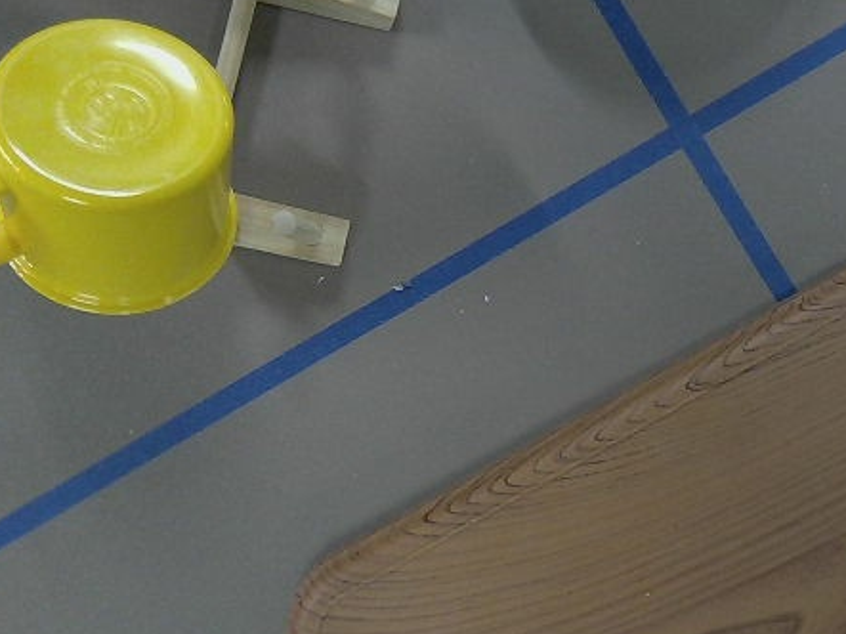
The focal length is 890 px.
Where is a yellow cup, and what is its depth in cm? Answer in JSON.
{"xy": [102, 174], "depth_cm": 24.4}
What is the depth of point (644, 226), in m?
0.365
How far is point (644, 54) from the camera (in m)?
0.370
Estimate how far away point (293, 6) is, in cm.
35.6
